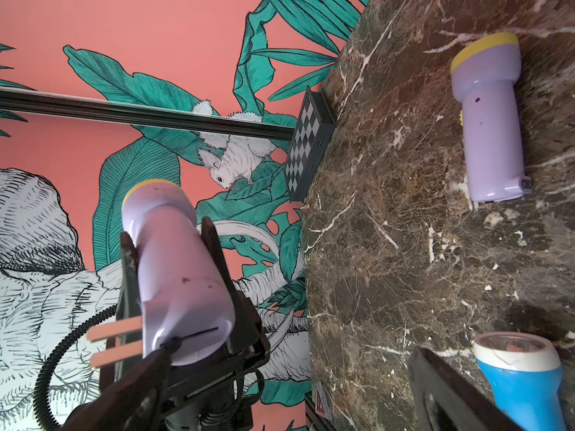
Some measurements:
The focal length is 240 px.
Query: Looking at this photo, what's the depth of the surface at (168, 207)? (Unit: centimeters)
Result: around 15.7 cm
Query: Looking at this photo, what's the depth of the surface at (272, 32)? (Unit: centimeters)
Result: around 49.1 cm
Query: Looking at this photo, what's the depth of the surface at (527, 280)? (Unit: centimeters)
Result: around 19.5 cm
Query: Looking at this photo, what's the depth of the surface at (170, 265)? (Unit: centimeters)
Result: around 11.0 cm
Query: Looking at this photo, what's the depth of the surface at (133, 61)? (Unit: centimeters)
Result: around 53.8 cm
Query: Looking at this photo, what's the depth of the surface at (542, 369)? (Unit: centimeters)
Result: around 16.0 cm
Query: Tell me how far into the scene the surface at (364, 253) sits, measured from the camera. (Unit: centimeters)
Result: around 40.5 cm
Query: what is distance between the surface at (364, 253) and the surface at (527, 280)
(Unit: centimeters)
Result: around 22.0 cm
